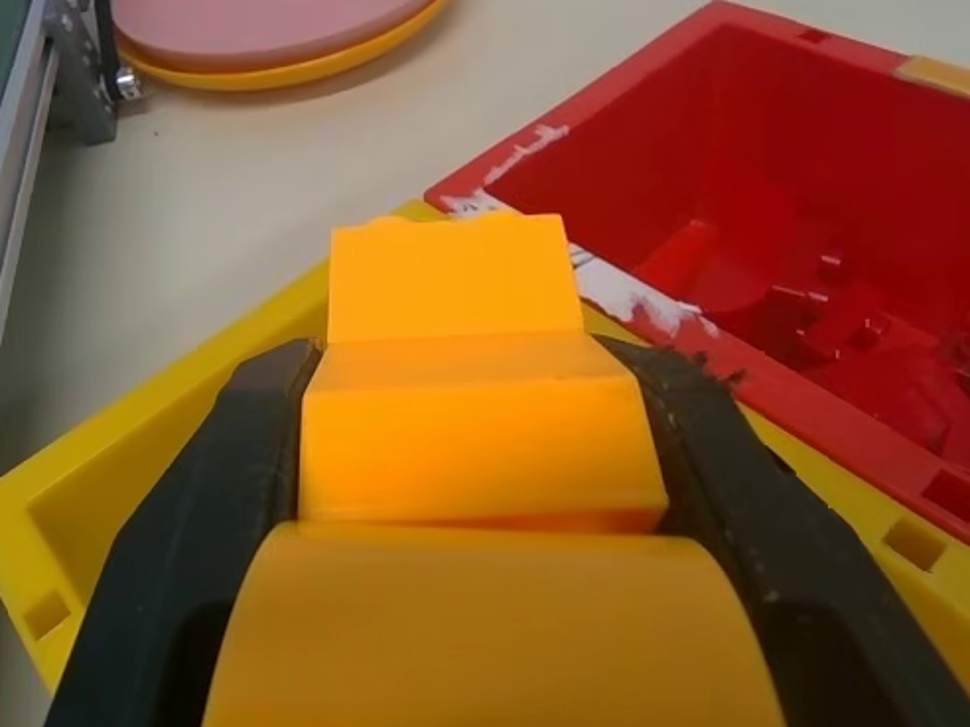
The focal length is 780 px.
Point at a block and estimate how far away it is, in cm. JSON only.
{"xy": [383, 643], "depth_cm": 6.3}
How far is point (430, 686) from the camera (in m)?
0.06
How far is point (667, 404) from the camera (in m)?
0.08
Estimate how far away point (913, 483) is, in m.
0.12
